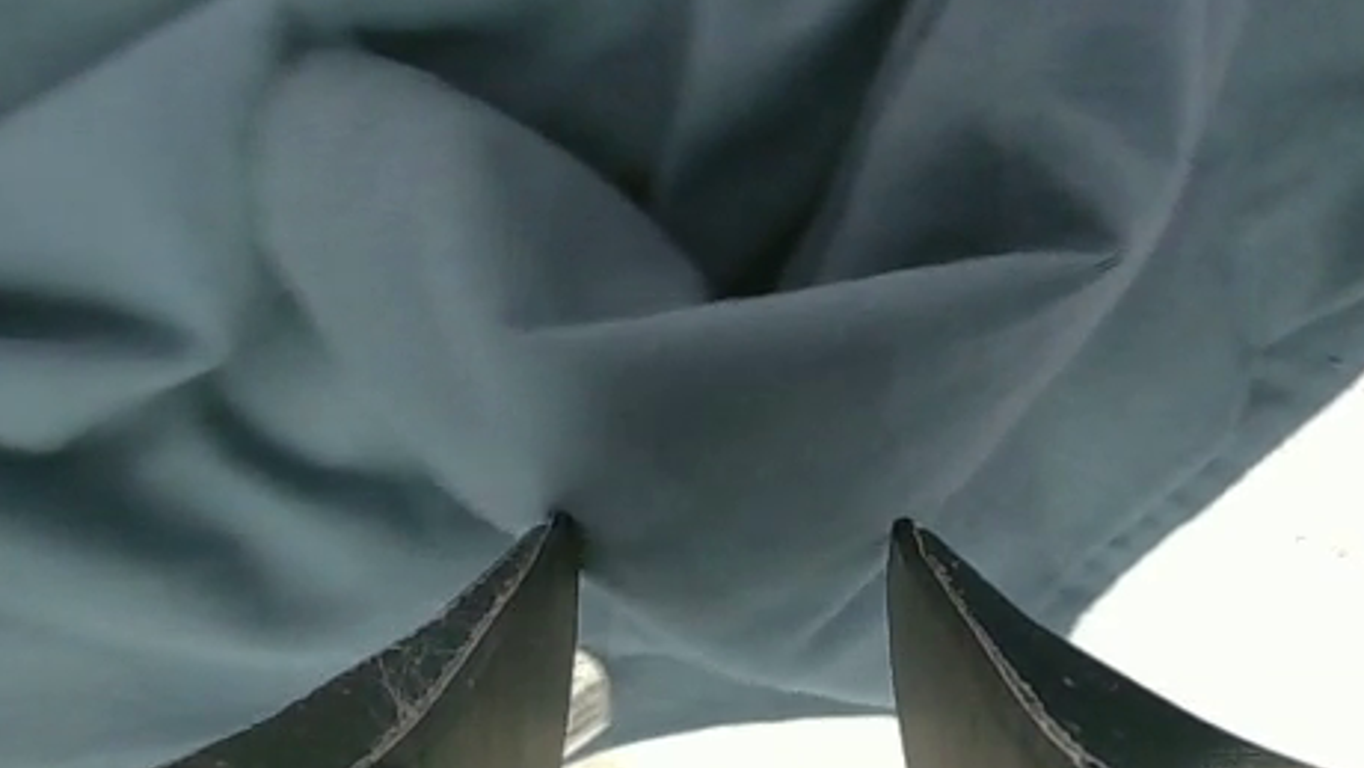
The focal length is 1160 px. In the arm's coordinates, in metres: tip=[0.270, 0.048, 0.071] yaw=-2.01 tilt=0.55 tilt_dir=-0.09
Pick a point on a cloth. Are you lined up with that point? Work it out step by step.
Cloth: at (286, 235)
Where the gripper would land: (743, 525)
Offset right in the picture ~ -0.068 m
Offset up in the picture ~ 0.036 m
Picture right, in the arm's axes = (cos(yaw), sin(yaw)) = (cos(-2.01), sin(-2.01)) = (-0.425, -0.905)
Picture up, in the arm's axes = (-sin(yaw), cos(yaw)) = (0.905, -0.425)
Move = offset right * picture right + offset up * picture up = -0.068 * (-0.425, -0.905) + 0.036 * (0.905, -0.425) = (0.061, 0.046) m
New position = tip + move = (0.270, 0.048) + (0.061, 0.046) = (0.331, 0.094) m
Distance to move = sqrt(0.061**2 + 0.046**2) = 0.076 m
Lined up (within 0.02 m)? 0.076 >= 0.02, so no
